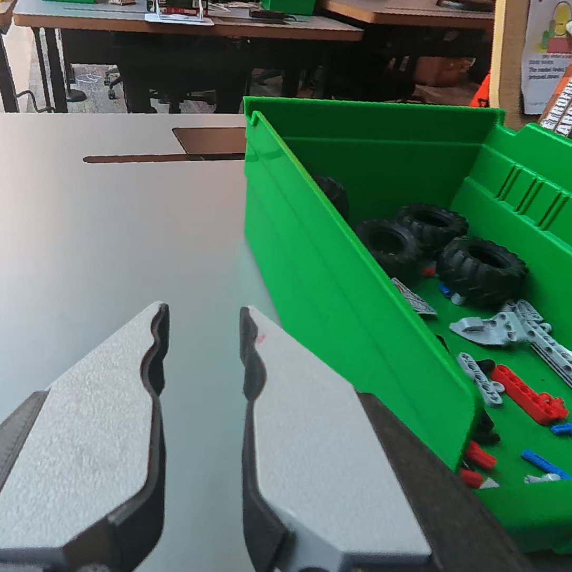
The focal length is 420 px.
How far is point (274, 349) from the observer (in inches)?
4.28

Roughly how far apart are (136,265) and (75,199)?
12.2 cm

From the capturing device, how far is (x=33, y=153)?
44.7cm

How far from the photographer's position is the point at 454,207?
0.422 metres

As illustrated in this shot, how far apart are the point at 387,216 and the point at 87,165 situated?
30.7cm

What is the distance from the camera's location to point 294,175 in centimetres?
23.1

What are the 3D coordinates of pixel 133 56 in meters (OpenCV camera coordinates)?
(-0.555, -0.799, 1.562)

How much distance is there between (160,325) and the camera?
116 millimetres

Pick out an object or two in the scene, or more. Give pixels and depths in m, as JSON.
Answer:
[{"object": "green bin", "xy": [346, 297], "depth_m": 0.180}]

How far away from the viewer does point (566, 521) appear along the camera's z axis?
154 millimetres

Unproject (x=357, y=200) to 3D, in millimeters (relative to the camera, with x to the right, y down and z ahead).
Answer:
(56, -68, 394)

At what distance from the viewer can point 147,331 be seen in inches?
4.33

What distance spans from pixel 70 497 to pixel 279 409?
44 mm

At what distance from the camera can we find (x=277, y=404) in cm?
8.9
